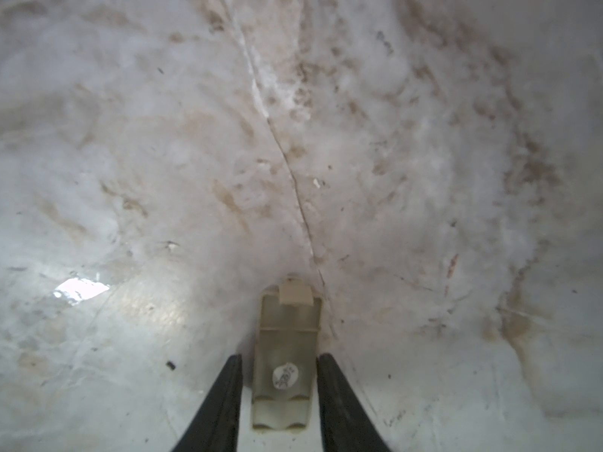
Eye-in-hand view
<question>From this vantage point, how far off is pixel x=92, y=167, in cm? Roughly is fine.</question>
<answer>~7 cm</answer>
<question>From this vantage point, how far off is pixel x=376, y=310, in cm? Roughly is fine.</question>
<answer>~10 cm</answer>
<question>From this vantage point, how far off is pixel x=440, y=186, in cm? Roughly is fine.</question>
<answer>~10 cm</answer>
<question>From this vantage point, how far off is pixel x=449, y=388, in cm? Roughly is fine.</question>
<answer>~12 cm</answer>
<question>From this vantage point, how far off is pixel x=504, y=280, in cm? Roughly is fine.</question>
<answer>~11 cm</answer>
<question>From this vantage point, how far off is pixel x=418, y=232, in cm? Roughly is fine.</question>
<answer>~10 cm</answer>
